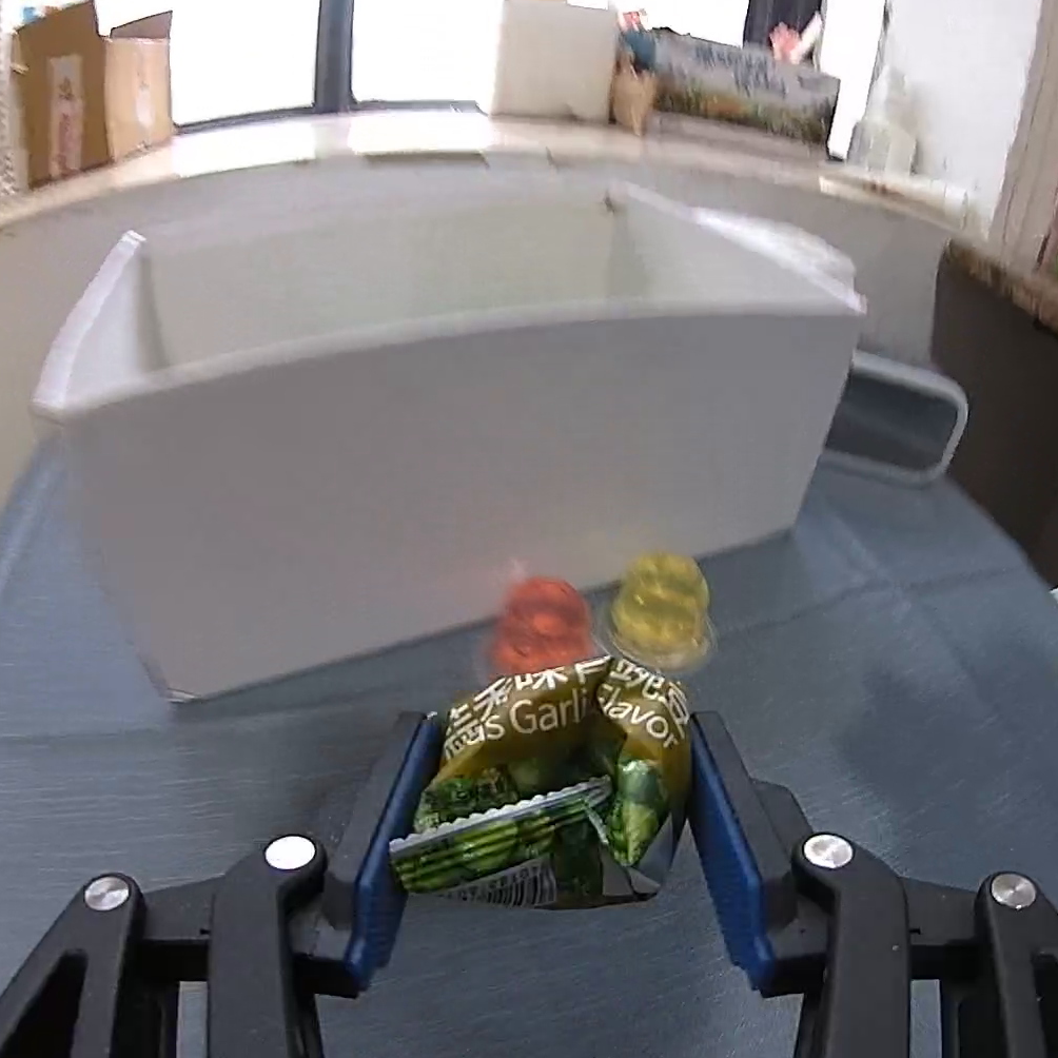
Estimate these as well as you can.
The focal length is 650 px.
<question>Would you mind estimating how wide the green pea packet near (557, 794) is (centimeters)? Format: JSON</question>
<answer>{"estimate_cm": 4.2}</answer>
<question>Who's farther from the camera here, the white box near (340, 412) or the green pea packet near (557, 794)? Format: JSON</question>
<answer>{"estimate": "white box"}</answer>
